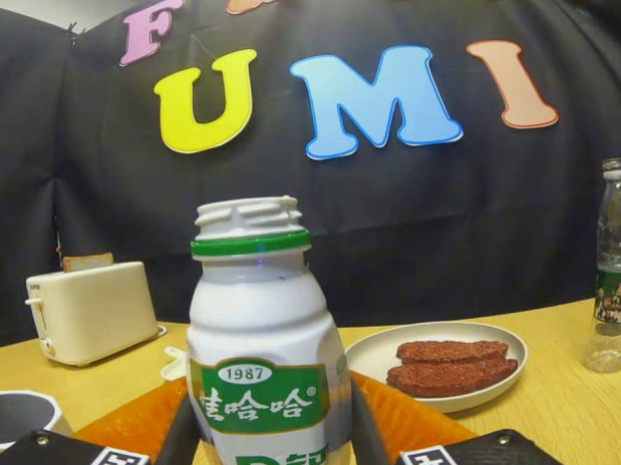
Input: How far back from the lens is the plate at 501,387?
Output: roughly 21.5 cm
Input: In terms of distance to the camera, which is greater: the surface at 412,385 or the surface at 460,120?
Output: the surface at 460,120
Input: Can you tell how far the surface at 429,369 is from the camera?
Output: roughly 28.6 cm
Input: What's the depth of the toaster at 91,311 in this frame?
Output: roughly 40.1 cm
